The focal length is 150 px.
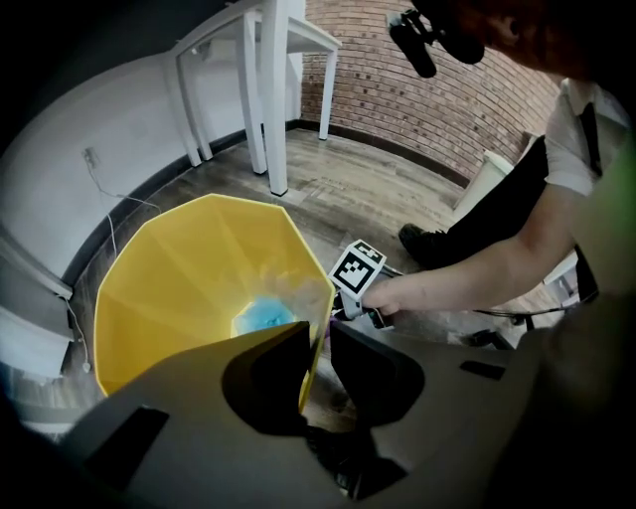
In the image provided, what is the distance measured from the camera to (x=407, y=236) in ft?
1.602

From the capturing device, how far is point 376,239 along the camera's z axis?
20.14 inches

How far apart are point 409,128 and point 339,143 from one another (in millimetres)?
589

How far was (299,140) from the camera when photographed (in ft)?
3.378

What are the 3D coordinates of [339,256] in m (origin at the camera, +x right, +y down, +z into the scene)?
(0.068, 0.020, 0.457)

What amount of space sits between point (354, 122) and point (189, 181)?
1.318 meters

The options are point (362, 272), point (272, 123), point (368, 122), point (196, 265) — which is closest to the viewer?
point (196, 265)

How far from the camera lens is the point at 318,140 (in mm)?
1064

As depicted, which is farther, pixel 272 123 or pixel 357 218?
pixel 357 218

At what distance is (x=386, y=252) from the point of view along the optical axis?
0.484m

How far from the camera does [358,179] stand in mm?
742

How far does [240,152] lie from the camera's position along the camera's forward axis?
2.808ft

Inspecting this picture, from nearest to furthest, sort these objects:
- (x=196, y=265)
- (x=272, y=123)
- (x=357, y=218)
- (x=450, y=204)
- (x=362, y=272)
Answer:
(x=196, y=265), (x=362, y=272), (x=272, y=123), (x=357, y=218), (x=450, y=204)

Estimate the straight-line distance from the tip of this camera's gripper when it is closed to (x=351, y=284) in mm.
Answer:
134

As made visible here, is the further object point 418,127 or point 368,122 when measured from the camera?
point 368,122

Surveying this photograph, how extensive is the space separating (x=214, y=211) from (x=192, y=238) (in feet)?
0.130

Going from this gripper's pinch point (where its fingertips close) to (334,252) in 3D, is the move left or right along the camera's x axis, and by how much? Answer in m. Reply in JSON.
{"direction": "right", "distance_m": 0.045}

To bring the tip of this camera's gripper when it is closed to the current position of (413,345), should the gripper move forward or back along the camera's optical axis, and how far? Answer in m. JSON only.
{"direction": "back", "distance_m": 0.053}

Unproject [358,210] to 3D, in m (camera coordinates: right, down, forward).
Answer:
(0.168, -0.165, 0.592)

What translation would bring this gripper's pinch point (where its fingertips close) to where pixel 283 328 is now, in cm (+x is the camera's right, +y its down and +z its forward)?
(-2.8, -0.6, -2.6)

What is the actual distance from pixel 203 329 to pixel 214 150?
3.857 feet

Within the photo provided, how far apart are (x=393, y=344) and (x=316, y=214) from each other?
52.8 cm

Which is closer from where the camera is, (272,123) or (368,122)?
(272,123)

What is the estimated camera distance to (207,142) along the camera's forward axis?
2.307 ft

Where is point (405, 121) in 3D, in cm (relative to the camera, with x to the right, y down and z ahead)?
(69.1, -100.7, 85.2)

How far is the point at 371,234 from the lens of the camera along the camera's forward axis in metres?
0.523

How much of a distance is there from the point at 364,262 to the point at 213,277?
21.7 cm
